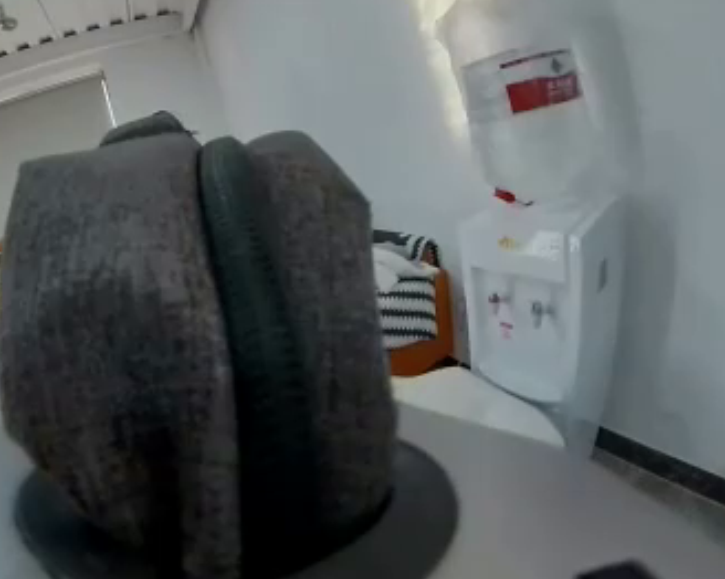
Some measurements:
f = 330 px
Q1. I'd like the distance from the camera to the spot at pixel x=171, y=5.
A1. About 198 centimeters.

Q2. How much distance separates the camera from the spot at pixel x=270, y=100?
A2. About 189 centimeters.

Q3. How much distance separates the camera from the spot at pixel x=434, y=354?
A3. About 139 centimeters.

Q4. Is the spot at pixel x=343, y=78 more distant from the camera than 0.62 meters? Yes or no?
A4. Yes.

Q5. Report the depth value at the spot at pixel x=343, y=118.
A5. About 143 centimeters.

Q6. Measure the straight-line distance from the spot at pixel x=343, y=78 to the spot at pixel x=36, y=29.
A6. About 274 centimeters.

